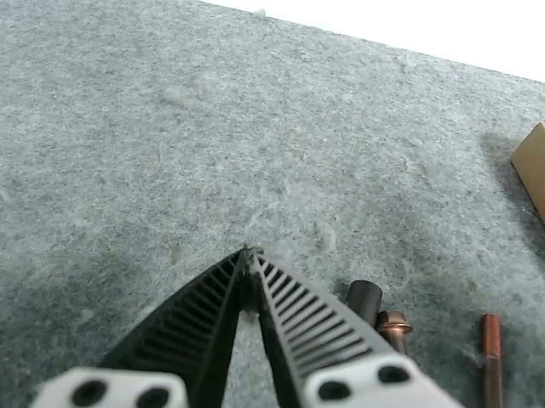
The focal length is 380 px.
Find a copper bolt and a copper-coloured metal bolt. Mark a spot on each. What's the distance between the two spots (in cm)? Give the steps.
Copper bolt: at (490, 320), depth ≈ 21.4 cm
Copper-coloured metal bolt: at (392, 326), depth ≈ 19.3 cm
Difference across the image ≈ 6.1 cm
Depth difference = 21.4 − 19.3 = 2.1 cm
Total distance = √(difference across the image² + depth difference²) = √(6.1² + 2.1²) = 6.5 cm
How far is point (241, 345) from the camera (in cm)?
18.3
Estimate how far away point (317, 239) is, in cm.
23.1
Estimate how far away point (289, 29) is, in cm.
38.8
